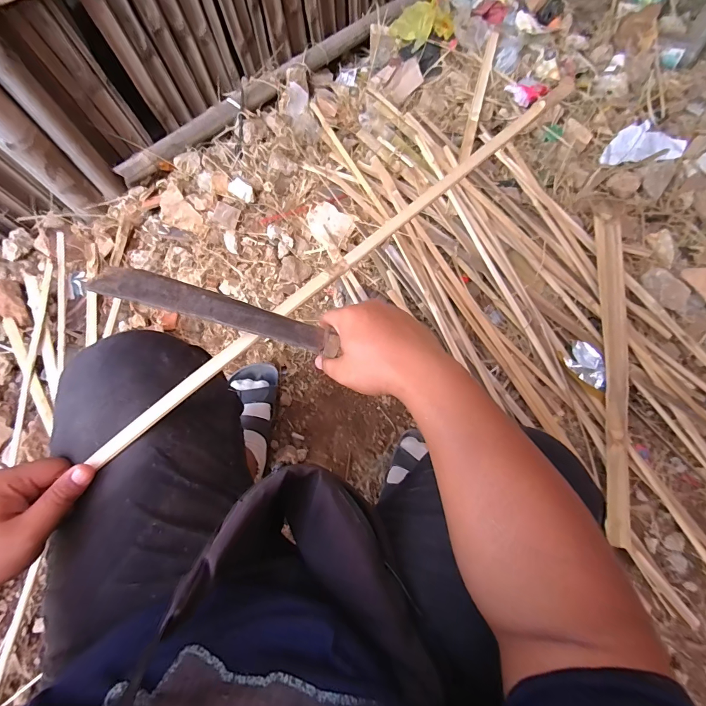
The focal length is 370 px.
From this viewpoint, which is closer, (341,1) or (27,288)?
(27,288)

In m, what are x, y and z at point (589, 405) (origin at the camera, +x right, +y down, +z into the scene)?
(0.459, 0.103, 0.716)

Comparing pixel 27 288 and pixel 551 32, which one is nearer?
pixel 27 288

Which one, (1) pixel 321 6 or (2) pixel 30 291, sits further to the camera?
(1) pixel 321 6

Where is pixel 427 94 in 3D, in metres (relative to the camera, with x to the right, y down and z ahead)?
(0.189, -0.655, 0.935)

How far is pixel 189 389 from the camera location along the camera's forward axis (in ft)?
1.109

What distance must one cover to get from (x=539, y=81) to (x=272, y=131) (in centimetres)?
66.4

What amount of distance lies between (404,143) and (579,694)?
959 mm

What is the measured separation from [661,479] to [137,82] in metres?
1.303

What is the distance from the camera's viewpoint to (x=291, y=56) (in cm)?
90.0

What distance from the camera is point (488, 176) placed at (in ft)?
2.786

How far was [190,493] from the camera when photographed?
355 mm

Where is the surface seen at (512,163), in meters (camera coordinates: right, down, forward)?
(0.369, -0.439, 0.852)

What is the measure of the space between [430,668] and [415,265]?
0.652 m

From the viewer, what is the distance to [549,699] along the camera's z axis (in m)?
0.210

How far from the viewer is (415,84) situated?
36.52 inches

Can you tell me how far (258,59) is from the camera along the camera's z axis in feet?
2.798

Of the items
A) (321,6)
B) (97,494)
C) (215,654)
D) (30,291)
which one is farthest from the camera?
(321,6)

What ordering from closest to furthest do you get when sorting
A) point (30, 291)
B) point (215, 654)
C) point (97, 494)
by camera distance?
point (215, 654) → point (97, 494) → point (30, 291)

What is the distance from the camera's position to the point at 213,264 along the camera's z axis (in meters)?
0.824

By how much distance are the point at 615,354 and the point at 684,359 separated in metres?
0.202

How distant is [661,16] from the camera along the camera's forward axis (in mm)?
948

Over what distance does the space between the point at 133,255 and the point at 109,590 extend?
677 mm
